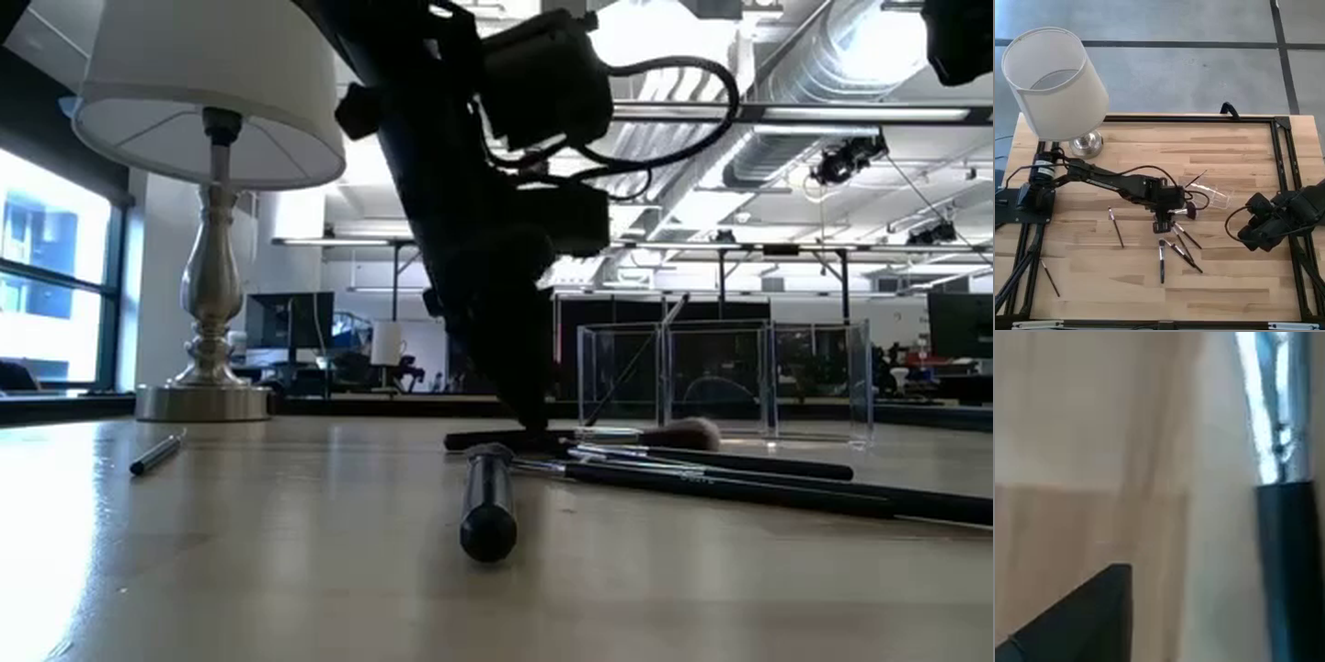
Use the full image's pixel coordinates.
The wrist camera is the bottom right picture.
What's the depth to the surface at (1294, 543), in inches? ~4.5 in
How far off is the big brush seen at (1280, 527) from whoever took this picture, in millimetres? ~115 mm
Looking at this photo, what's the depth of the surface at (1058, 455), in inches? ~4.9 in
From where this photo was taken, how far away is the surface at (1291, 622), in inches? ~4.5 in
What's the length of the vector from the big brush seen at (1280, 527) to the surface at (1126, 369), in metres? ~0.045 m
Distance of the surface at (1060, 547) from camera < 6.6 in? Yes
